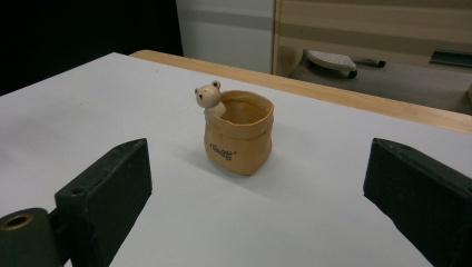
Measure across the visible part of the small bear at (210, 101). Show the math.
Physical size ≈ 2.9 cm
Opposite edges: (206, 86), (213, 113)
Size in the image = √((213 - 206)² + (113 - 86)²) = 28 px
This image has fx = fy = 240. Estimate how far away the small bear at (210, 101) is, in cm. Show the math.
Distance from the camera = focal length · physical size / size in the image = 240 · 2.9 / 28 = 24.9 cm
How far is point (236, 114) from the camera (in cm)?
30.9
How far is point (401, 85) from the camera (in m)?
1.689
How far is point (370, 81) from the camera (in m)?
1.745
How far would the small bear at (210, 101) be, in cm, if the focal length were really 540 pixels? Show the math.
Distance from the camera = focal length · physical size / size in the image = 540 · 2.9 / 28 = 55.9 cm
